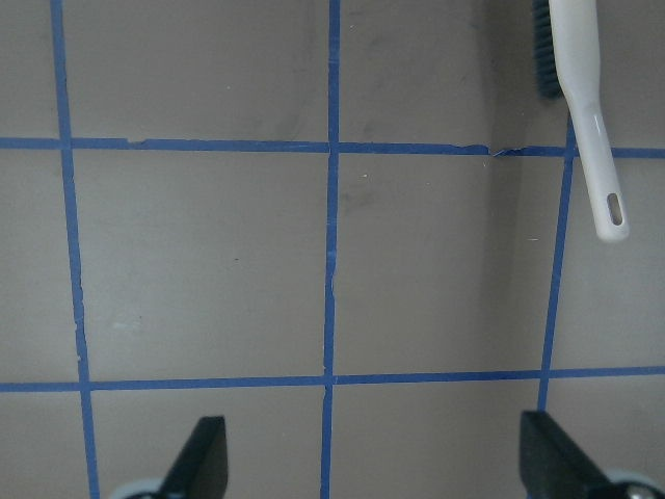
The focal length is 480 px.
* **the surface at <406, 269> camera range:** 491 mm.
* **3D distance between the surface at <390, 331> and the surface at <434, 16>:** 310 mm.
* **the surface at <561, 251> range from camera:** 502 mm.
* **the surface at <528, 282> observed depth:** 505 mm.
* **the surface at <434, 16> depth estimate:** 446 mm.
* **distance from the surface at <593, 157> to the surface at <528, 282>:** 147 mm.
